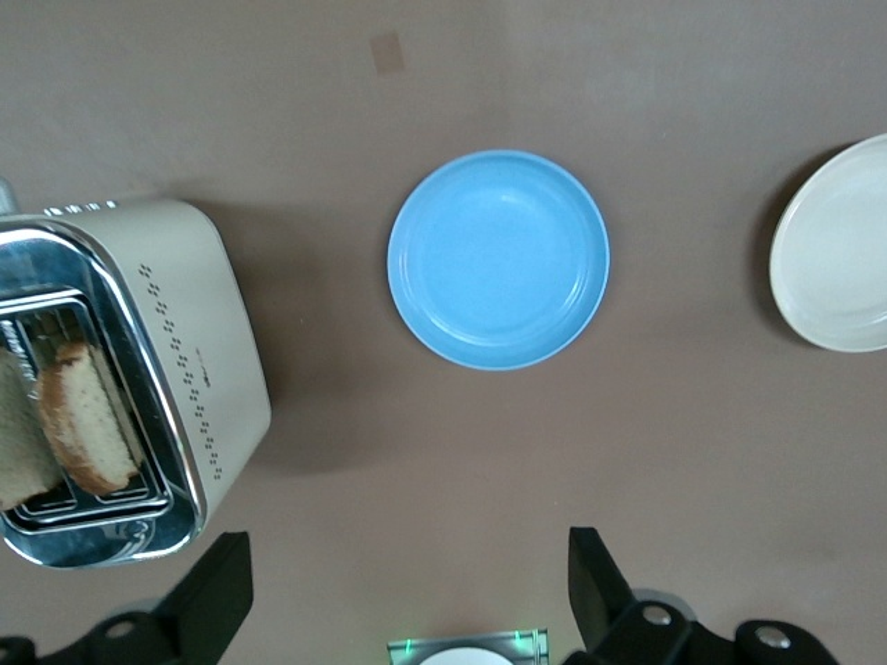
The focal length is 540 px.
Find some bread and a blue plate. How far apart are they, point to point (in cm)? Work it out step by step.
Bread: pixel (81, 426), depth: about 32.3 cm
Blue plate: pixel (501, 248), depth: about 49.3 cm
Gap across the image: about 30.3 cm
Depth gap = 49.3 - 32.3 = 17.0 cm
Straight-line distance = sqrt(gap across the image^2 + depth gap^2) = sqrt(30.3^2 + 17.0^2) = 34.7 cm
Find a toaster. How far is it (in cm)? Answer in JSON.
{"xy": [130, 280], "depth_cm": 33.9}
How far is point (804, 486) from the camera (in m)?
0.59
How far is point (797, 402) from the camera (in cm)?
55.4
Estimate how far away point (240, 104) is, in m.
0.46
